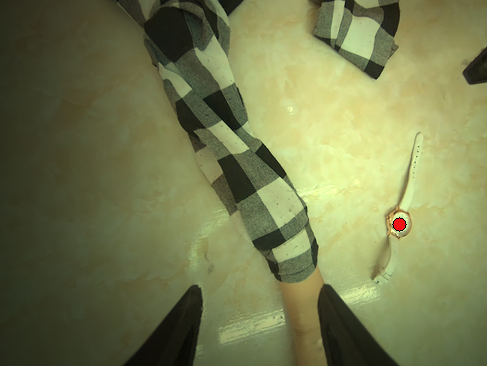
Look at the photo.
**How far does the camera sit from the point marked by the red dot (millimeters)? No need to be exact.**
approximately 259 mm

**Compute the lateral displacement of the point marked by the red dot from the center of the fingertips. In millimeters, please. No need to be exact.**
170 mm to the right

